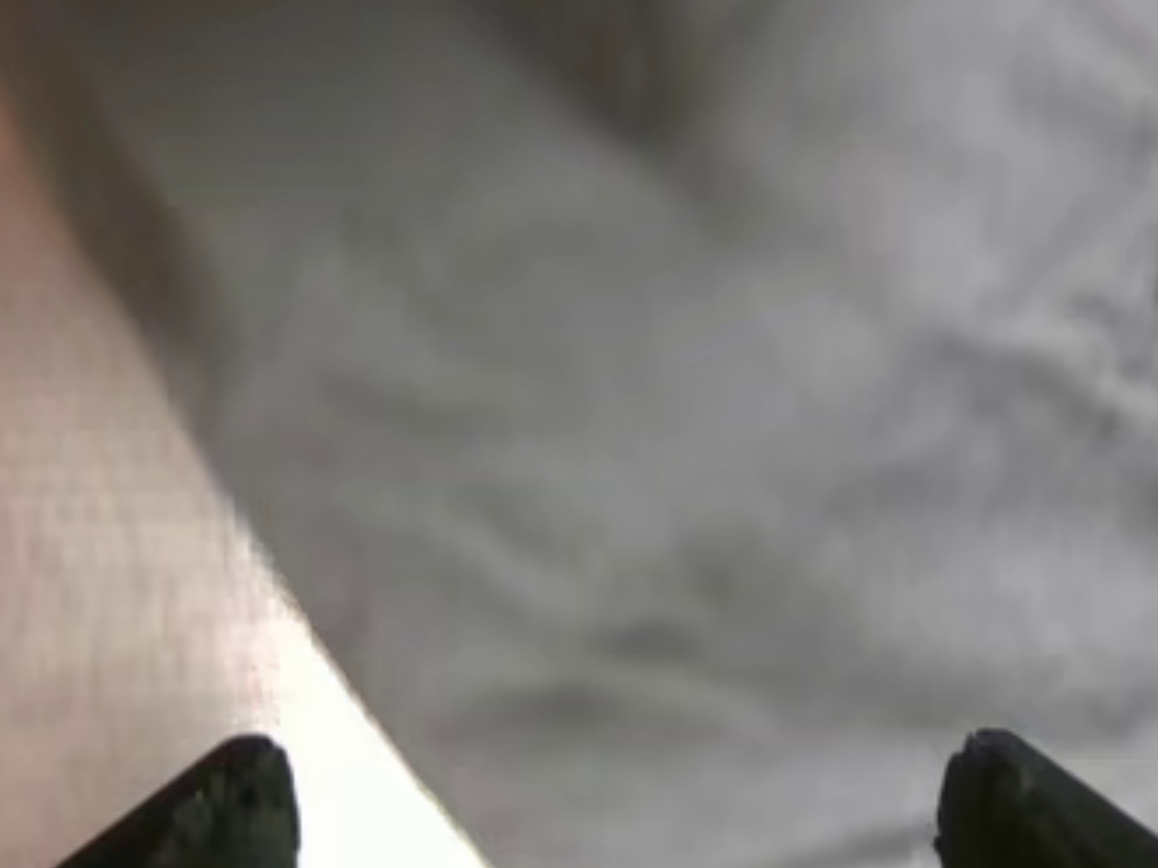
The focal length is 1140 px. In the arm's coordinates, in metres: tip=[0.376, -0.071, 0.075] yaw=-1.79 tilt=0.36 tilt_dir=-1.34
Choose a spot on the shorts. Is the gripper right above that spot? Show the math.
Shorts: pixel (900, 390)
Spot straight below the gripper: (439, 449)
Gap right in the picture ≈ 0.079 m
Gap up in the picture ≈ 0.002 m
Picture right, in the arm's axes = (cos(yaw), sin(yaw)) = (cos(-1.79), sin(-1.79)) = (-0.217, -0.976)
Picture up, in the arm's axes = (-sin(yaw), cos(yaw)) = (0.976, -0.217)
Move = gap right * picture right + gap up * picture up = 0.079 * (-0.217, -0.976) + 0.002 * (0.976, -0.217) = (-0.015, -0.078) m
New position = tip + move = (0.376, -0.071) + (-0.015, -0.078) = (0.361, -0.149) m
Length of the move = sqrt((-0.015)^2 + (-0.078)^2) = 0.079 m
Lined up (within 0.02 m)? 0.079 >= 0.02, so no
